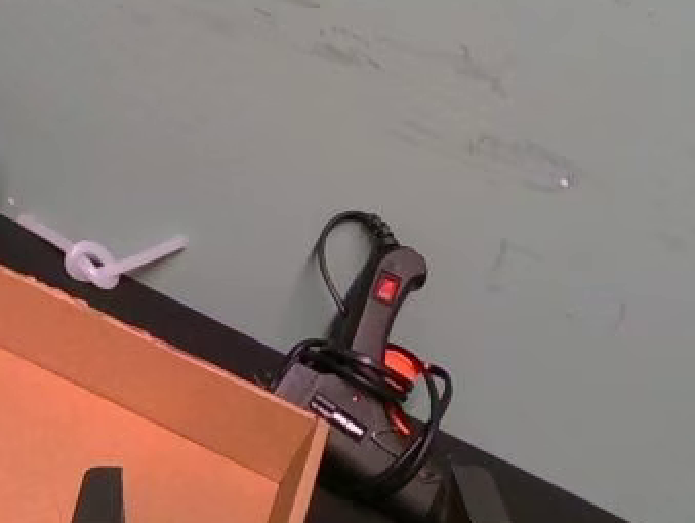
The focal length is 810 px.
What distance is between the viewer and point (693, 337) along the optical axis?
0.39 metres

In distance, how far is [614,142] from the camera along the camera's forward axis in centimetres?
36.6

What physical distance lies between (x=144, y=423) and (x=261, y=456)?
2.12 inches

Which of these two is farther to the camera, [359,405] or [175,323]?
[175,323]

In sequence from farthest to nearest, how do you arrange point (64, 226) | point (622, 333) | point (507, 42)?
1. point (64, 226)
2. point (622, 333)
3. point (507, 42)

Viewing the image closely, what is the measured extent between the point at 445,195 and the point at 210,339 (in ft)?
0.48

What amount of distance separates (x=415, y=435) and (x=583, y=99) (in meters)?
0.17

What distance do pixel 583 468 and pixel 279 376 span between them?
0.18 m

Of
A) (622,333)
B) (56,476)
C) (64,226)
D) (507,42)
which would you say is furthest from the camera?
(64,226)

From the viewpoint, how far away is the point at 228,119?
400mm

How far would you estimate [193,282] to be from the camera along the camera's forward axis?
1.449 feet

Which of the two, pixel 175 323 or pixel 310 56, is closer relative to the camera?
pixel 310 56

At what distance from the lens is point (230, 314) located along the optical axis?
44.5 centimetres

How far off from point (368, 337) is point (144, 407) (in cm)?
10.5

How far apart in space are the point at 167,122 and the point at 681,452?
306 millimetres

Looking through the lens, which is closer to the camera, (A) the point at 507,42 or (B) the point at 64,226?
(A) the point at 507,42

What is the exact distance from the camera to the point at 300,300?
43.1cm

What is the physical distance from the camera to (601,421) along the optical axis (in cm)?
42.1

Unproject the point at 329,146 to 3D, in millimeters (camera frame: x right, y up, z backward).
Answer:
(-10, 56, -394)

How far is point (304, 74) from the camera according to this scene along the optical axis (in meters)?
0.38

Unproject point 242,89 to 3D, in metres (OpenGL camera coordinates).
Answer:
(-0.052, 0.085, -0.392)

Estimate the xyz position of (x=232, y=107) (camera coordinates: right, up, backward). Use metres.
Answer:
(-0.058, 0.077, -0.398)

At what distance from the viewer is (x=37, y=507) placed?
289 mm
